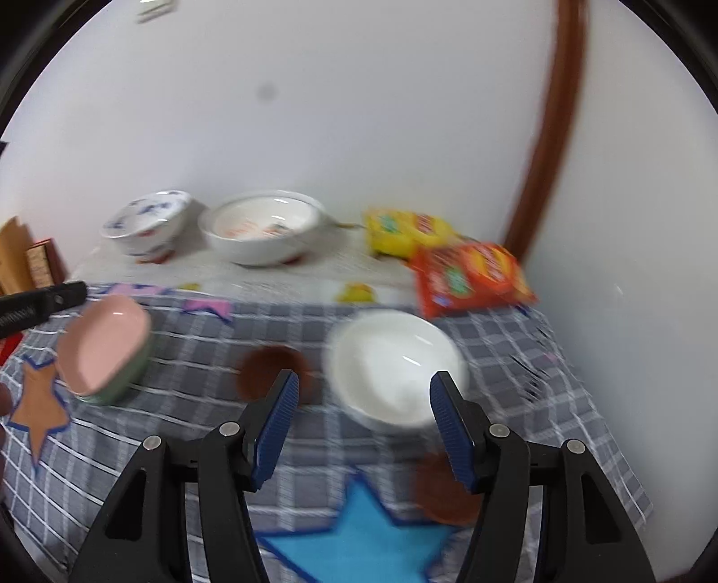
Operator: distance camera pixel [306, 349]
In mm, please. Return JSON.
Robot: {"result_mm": 303}
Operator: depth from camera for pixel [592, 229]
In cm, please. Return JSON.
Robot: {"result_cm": 37.1}
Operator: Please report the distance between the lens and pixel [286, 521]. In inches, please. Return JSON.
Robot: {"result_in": 6.6}
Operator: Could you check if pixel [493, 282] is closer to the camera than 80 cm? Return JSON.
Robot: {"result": true}
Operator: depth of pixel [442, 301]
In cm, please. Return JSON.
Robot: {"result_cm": 34.8}
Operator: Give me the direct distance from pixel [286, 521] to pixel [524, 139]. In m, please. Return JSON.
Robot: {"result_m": 0.725}
